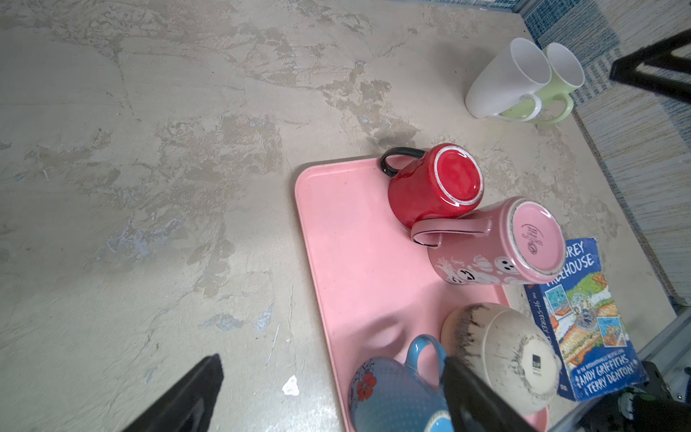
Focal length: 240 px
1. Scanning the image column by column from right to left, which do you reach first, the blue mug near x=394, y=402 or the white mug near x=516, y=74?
The white mug
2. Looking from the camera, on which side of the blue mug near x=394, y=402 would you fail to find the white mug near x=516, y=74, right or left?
Left
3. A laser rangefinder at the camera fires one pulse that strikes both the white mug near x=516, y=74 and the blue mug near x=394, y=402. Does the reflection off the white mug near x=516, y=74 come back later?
Yes
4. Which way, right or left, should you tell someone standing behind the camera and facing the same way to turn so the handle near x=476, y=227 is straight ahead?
Right
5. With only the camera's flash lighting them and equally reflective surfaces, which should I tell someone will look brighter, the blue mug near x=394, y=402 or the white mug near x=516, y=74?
The blue mug
